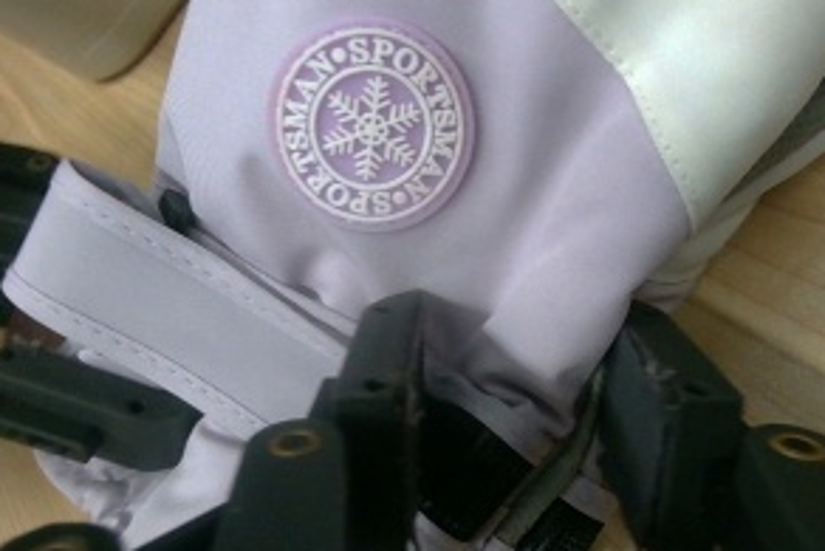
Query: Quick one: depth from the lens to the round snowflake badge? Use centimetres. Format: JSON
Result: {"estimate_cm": 8.7}
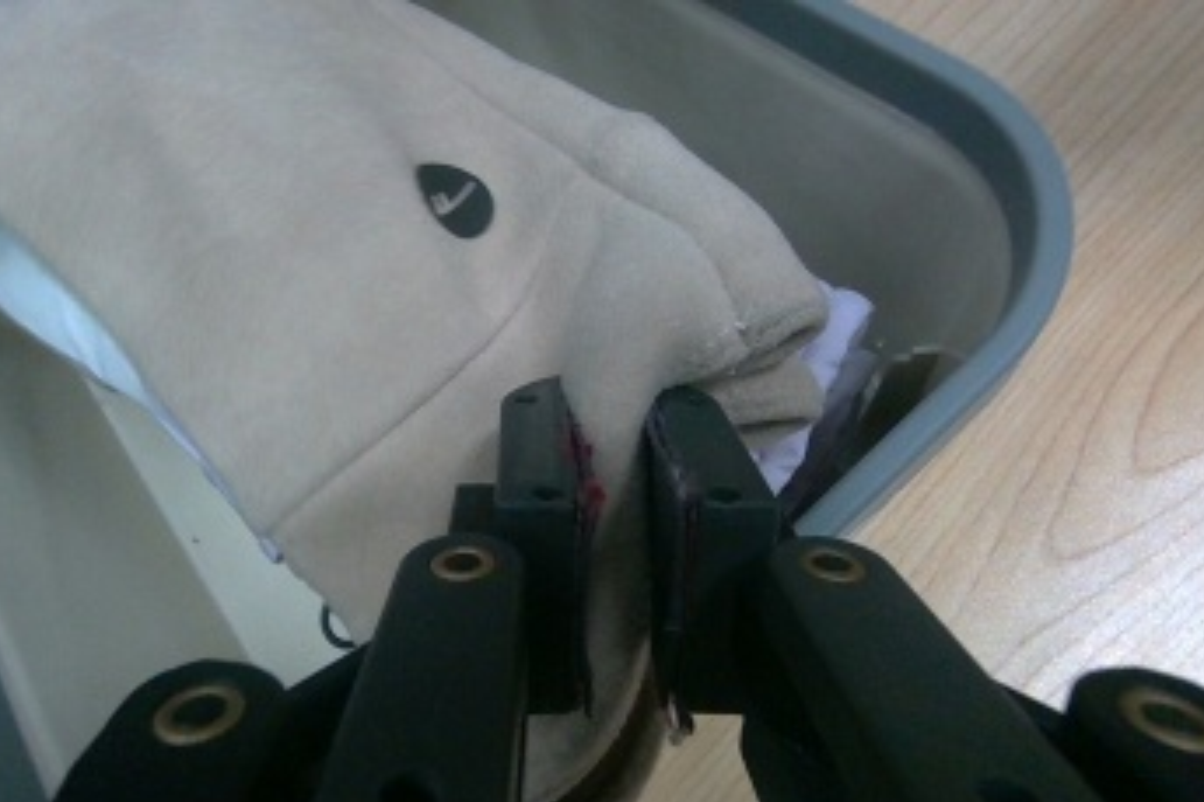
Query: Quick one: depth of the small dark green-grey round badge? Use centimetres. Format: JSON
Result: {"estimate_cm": 12.9}
